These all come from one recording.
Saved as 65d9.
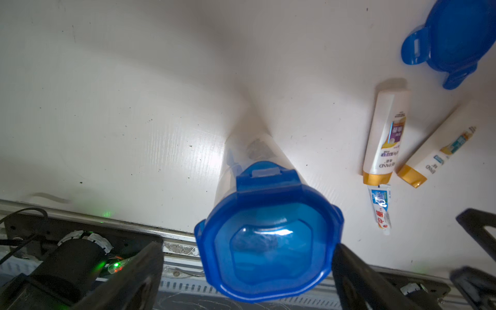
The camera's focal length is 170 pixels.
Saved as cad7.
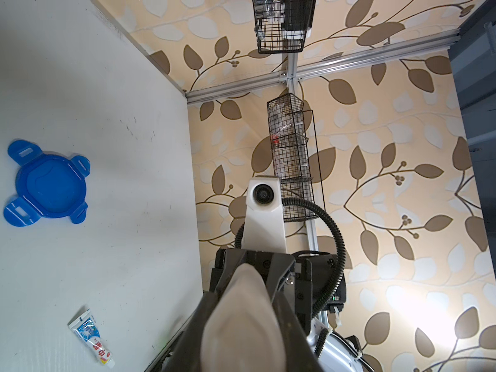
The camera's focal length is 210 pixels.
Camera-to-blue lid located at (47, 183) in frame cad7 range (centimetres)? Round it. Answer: 28 cm
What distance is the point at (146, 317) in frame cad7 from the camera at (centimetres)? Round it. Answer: 44 cm
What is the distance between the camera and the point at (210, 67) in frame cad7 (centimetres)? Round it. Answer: 69 cm
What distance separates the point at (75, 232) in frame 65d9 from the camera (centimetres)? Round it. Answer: 24 cm
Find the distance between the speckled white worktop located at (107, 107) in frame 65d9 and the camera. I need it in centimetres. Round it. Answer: 20 cm
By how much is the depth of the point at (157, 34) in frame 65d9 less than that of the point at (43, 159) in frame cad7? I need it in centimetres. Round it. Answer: 10 cm
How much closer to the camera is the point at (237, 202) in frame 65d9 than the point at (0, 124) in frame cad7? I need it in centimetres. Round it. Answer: 16 cm
